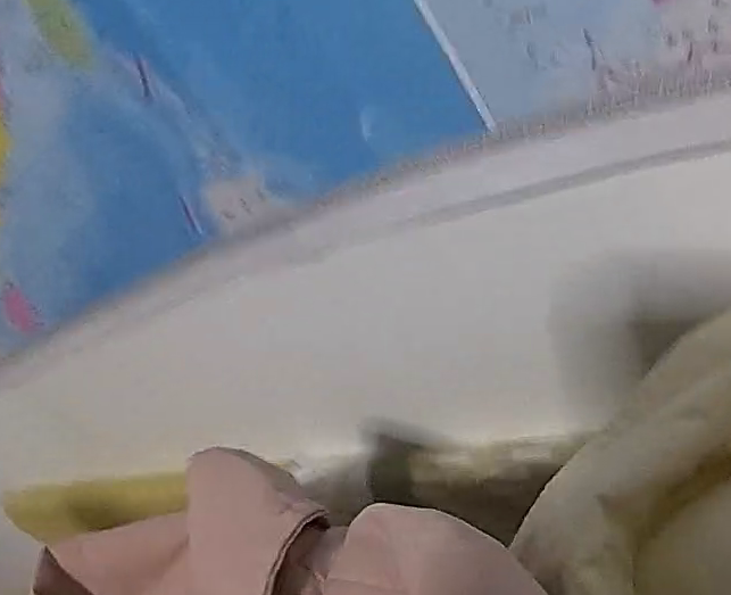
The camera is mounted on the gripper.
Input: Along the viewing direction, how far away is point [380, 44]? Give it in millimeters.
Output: That's 193 millimeters.
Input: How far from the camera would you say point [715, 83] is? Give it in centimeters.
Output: Maybe 15.4 centimeters.
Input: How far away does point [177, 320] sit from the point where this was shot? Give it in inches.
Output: I'd say 12.7 inches.
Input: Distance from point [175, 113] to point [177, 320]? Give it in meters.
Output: About 0.114 meters, straight-line.
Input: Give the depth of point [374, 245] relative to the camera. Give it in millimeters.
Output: The depth is 243 millimeters.
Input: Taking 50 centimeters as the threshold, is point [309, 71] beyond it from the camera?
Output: Nope
